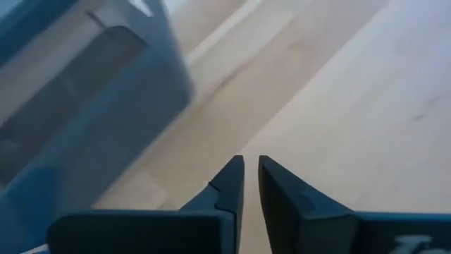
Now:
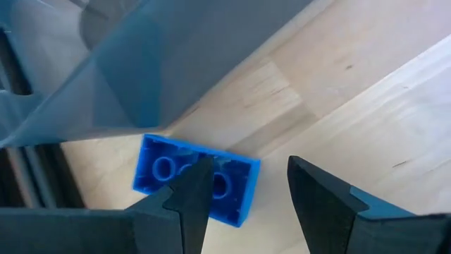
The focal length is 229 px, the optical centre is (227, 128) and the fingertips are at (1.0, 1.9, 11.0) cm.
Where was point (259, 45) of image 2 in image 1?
[131, 161]
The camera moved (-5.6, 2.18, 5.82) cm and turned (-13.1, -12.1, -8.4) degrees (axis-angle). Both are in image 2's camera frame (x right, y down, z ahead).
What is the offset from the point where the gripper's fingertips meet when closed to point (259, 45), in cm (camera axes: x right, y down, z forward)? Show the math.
In image 1: (131, 161)
Lens distortion: small
Without the rotation = (131, 161) rotated by (13.1, 12.1, 8.4) degrees = (184, 98)
Disparity in x = 184 − 259 = -75 px
Pixels from centre = 184 − 227 = -43 px
Depth = (focal length × move right − pixels from centre × move ahead) / disparity = (229 × (-5.6) − (-43) × 5.82) / (-75) = (-1282.4 − (-250.26)) / (-75) = -1032.14 / (-75) = 13.8 cm
Right of the camera = (x − centre x) × depth / focal length = (259 − 227) × 13.8 / 229 = 1.9 cm
Down from the camera = (y − centre y) × depth / focal length = (45 − 128) × 13.8 / 229 = -5.0 cm
From the fingertips = (right, down, depth) − fingertips = (1.9, -5.0, 13.8) − (1.0, 1.9, 11.0) = (0.9, -6.9, 2.8) cm
Between the fingers? no
